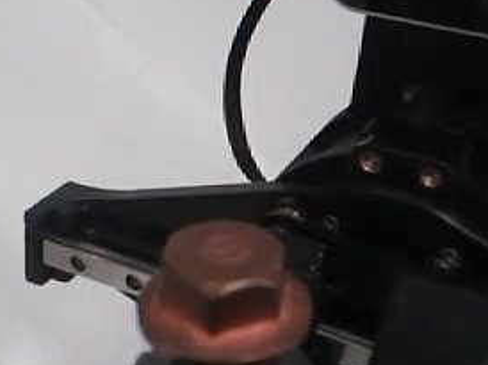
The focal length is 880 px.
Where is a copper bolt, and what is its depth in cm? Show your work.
Pixel: (227, 305)
Opposite edges: (143, 292), (309, 292)
Span in pixels = 309 − 143 = 166 px
Real span ≈ 1.8 cm
Distance = focal length × real span ÷ span in pixels = 880 × 1.8 ÷ 166 = 9.5 cm
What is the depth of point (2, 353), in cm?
39.3
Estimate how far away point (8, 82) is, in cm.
55.9
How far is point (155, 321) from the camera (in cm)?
9.3
